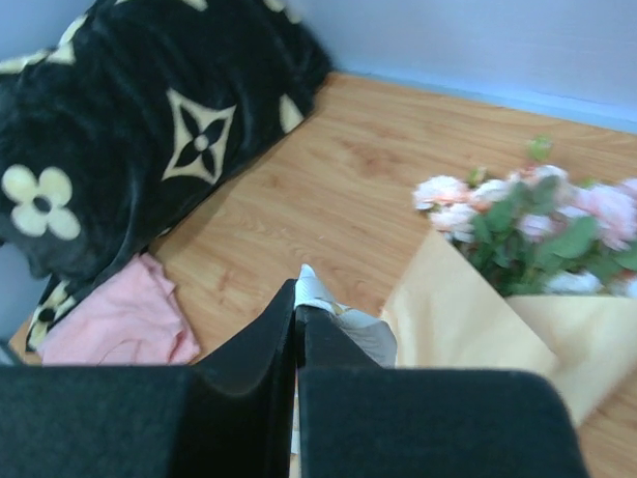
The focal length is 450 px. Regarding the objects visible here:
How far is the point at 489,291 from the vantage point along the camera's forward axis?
1.424ft

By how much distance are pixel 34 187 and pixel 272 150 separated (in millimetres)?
357

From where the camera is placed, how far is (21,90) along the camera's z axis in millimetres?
585

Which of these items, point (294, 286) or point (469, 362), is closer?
point (294, 286)

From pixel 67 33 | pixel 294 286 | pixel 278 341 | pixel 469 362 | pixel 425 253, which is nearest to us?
pixel 278 341

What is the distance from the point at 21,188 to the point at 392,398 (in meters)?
0.688

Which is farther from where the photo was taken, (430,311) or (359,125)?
(359,125)

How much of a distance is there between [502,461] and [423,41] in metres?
0.712

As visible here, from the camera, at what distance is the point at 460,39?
2.015 feet

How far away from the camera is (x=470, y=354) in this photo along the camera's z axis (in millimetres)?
428

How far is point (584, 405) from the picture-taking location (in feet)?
1.339

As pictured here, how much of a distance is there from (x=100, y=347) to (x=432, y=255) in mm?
502

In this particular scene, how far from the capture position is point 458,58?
0.645m

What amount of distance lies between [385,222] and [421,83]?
25.8 cm

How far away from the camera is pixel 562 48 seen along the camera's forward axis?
1.770 feet

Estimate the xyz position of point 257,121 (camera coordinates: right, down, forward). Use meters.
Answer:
(-0.100, -0.191, 0.723)

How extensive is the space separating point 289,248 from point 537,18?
0.434 metres

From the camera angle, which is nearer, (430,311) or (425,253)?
(430,311)

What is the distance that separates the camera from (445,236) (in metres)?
0.520

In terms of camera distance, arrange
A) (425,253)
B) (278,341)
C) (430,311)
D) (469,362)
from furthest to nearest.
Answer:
(425,253) → (430,311) → (469,362) → (278,341)

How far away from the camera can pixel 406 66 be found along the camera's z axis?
2.361 ft

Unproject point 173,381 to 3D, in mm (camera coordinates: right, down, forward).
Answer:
(-11, 11, 33)

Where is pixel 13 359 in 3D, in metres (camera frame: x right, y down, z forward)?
(-0.523, 0.206, 0.761)
